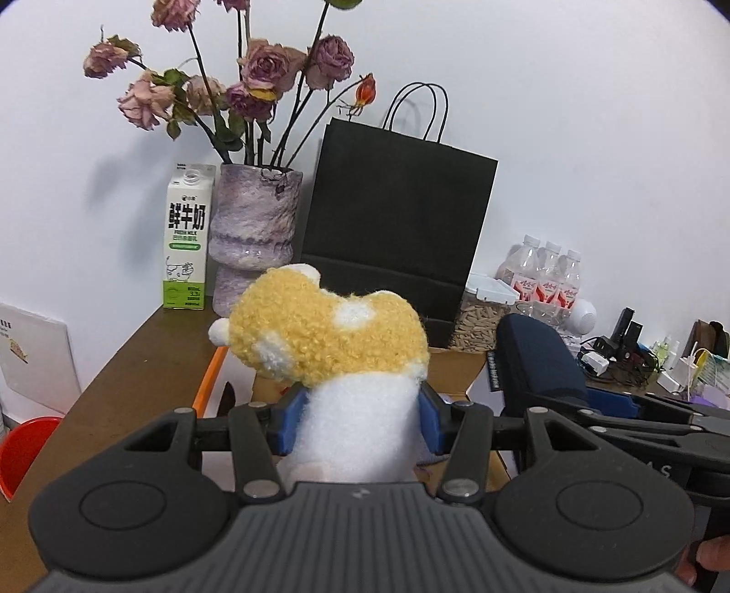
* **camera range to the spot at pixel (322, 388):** 13.4cm
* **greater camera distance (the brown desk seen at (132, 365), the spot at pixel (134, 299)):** The spot at pixel (134, 299)
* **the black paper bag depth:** 47.8cm
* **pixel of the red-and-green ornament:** Not in this picture
